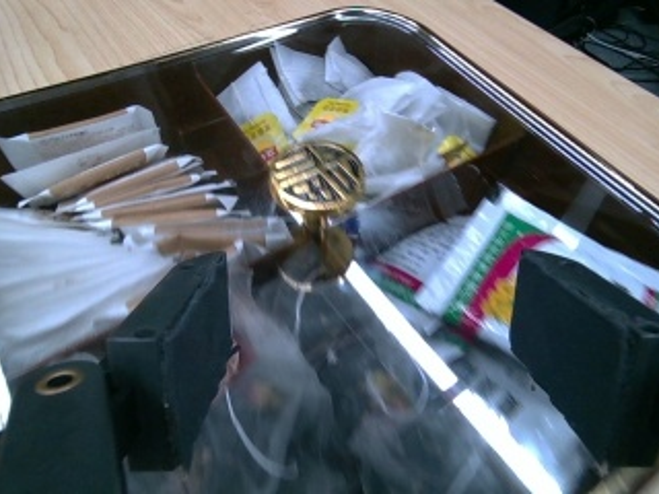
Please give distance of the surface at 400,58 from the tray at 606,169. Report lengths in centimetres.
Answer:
That's roughly 13.3 centimetres.
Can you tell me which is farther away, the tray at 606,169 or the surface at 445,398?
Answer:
The tray at 606,169, I'd say.
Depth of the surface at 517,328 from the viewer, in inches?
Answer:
3.8 inches or so.
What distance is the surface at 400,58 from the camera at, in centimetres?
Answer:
Its depth is about 26.7 centimetres.
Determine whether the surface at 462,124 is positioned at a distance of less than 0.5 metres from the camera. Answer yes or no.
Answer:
Yes
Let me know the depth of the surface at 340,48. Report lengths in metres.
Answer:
Approximately 0.270 metres.
